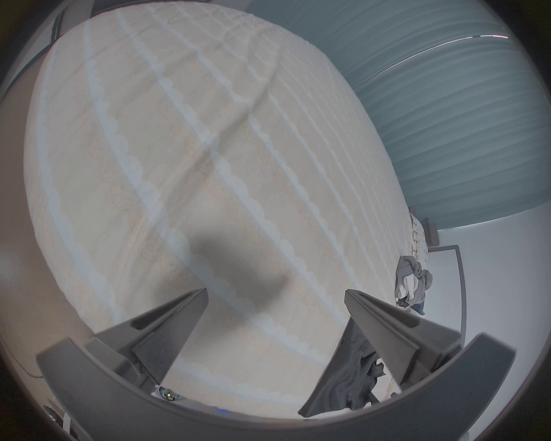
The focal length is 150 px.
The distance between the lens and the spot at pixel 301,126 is 235 mm.
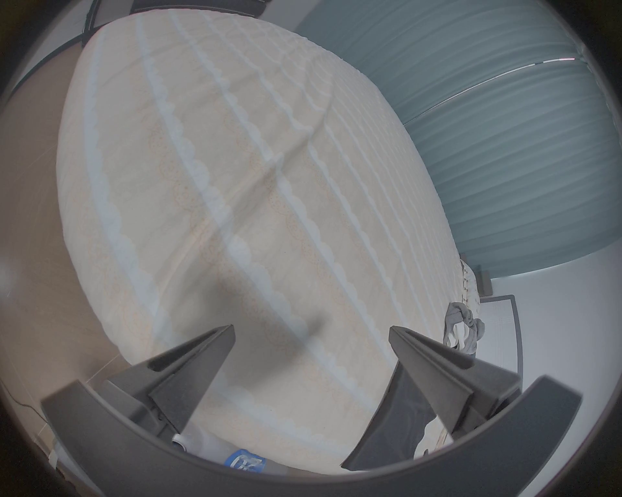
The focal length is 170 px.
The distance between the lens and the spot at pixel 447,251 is 726 mm.
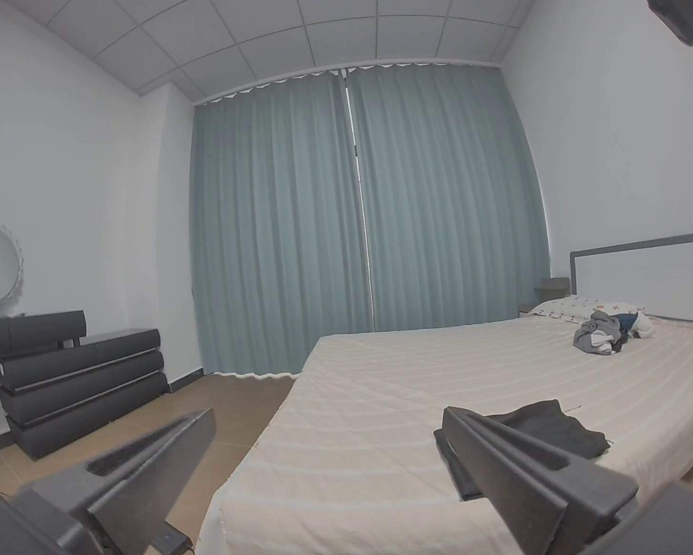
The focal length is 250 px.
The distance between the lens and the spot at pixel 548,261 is 1936 mm.
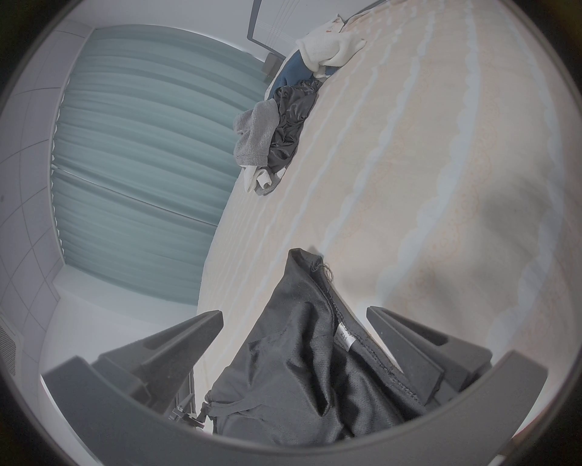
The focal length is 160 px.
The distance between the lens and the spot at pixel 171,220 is 1474 mm.
